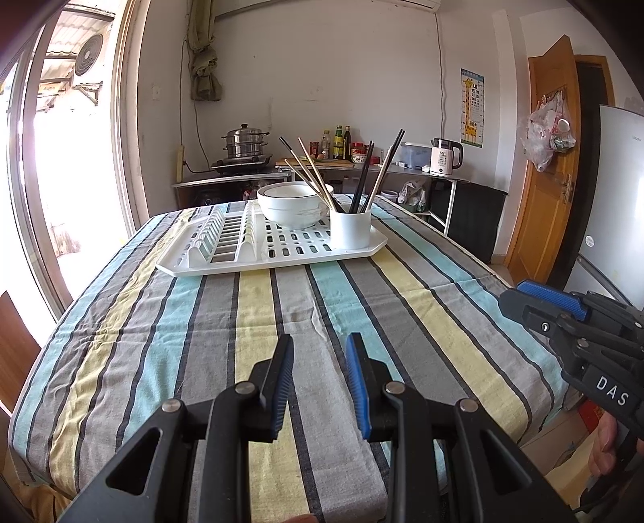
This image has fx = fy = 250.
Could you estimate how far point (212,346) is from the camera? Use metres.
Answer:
0.230 m.
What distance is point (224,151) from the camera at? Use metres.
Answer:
1.589 m.
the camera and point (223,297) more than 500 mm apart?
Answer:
No.
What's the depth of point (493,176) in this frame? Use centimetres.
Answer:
166.3 cm.
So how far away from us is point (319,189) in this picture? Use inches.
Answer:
14.8 in.
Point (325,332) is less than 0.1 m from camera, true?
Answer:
No.
